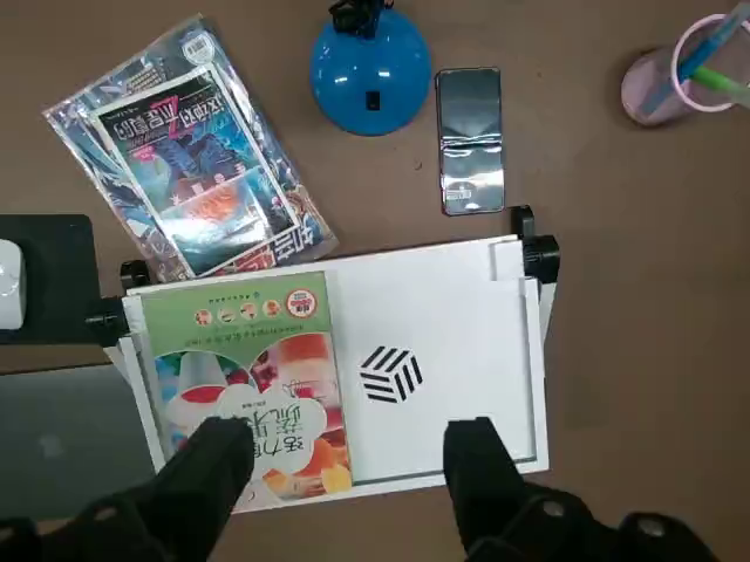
Can you estimate how long the phone is (m)? Round it. -> 0.17 metres
What's the actual width across the phone (m)? Round it. -> 0.07 metres
Give me the depth of the phone. In m, please. Round it. -> 0.53 metres
Find the distance between the black switch and the camera. In m, please. Round it. -> 0.50 metres
